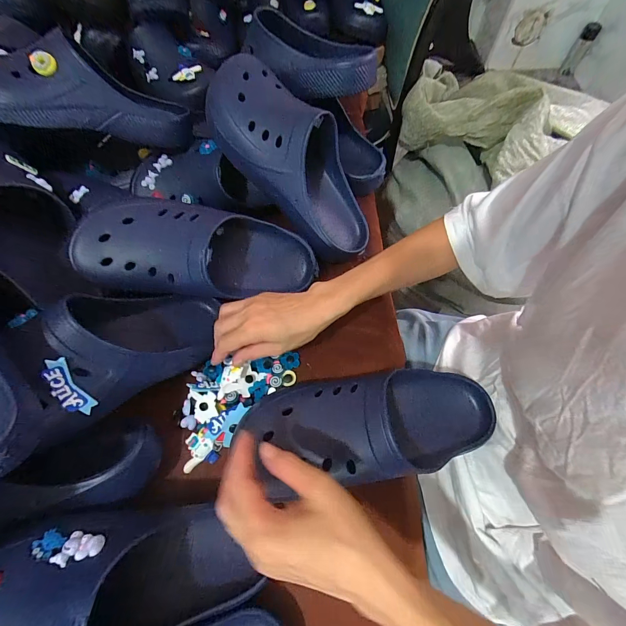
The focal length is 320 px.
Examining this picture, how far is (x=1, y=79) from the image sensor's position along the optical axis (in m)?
0.372

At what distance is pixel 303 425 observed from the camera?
1.093 feet

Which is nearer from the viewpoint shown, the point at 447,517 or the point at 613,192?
the point at 613,192

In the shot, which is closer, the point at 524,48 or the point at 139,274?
the point at 139,274

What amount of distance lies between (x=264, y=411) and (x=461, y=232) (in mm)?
301

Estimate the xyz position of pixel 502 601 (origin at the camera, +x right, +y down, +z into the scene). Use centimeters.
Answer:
(21.6, 32.9, 36.9)

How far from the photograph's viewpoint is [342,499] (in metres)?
0.224

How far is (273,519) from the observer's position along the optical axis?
0.212 meters

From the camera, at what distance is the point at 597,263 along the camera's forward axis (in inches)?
9.60

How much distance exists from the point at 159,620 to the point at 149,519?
0.250ft

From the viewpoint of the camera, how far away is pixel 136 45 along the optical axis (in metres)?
0.651

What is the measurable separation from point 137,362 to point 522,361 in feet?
1.302

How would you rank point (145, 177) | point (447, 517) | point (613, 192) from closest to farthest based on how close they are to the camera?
point (613, 192)
point (447, 517)
point (145, 177)

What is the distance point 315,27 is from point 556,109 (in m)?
0.592

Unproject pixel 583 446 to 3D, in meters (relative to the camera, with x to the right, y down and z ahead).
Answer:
(0.187, 0.092, 0.223)

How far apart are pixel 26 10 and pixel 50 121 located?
1.253 ft

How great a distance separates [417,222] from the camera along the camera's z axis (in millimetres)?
769

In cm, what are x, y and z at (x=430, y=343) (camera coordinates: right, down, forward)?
(19.1, 4.9, 52.4)

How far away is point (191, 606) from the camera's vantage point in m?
0.290

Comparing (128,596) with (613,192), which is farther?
(128,596)

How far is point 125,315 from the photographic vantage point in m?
0.394

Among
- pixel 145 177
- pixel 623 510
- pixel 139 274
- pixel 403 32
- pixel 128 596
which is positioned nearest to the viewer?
pixel 623 510

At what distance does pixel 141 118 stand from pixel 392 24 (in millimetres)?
716
